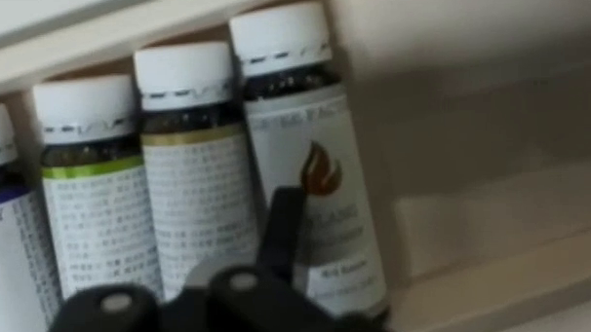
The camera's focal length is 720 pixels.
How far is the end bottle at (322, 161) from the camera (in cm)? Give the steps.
Actual span ≈ 2.4 cm
Opposite edges: (258, 175), (358, 154)
Span in pixels = sqrt((358 - 258)^2 + (175 - 154)^2) = 102 px
Distance from the camera = focal length * actual span / span in pixels = 720 * 2.4 / 102 = 16.9 cm
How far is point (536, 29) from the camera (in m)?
0.181
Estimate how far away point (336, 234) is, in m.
0.168
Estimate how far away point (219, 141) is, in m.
0.169
